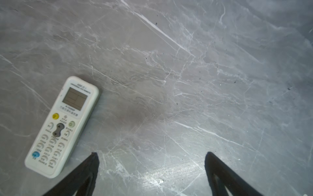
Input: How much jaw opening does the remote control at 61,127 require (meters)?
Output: 0.051 m.
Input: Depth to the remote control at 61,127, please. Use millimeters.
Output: 154 mm.
